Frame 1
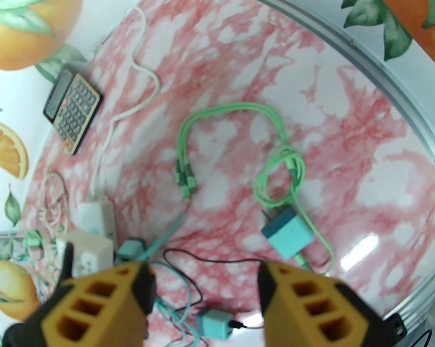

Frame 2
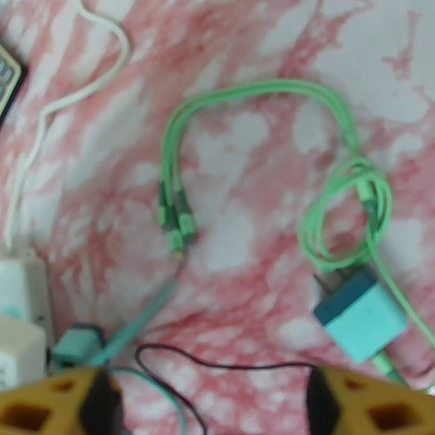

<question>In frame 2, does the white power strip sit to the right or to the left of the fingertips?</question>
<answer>left</answer>
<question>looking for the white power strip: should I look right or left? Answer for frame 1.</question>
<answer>left</answer>
